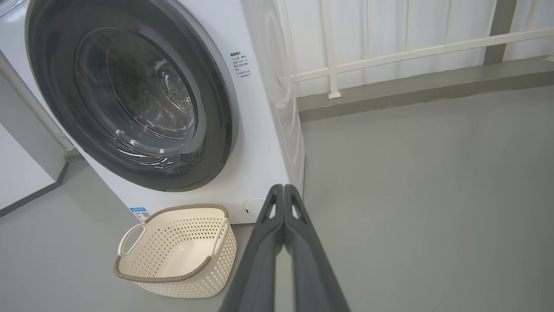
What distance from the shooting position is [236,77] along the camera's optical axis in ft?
1.332

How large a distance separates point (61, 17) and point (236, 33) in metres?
0.323

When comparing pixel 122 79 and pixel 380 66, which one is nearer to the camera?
pixel 122 79

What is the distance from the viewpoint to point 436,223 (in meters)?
0.521

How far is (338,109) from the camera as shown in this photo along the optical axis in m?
1.160

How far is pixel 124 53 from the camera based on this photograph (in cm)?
45.4

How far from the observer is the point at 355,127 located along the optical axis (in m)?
1.040

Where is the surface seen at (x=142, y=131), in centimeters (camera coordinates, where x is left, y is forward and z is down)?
(36.1, 57.4, -6.1)

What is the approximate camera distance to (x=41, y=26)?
367mm

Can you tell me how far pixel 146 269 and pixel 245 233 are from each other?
28.2 centimetres

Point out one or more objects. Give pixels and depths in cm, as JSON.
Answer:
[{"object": "basket", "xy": [173, 255], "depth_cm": 64.8}]

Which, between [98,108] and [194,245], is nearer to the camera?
[98,108]

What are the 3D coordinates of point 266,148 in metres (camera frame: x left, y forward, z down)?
(0.021, 0.486, -0.014)

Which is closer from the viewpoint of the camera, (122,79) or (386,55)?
(122,79)

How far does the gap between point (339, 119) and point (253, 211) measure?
766mm

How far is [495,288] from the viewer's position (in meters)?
0.375

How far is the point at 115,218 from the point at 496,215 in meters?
1.288

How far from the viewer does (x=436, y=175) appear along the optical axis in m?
0.652
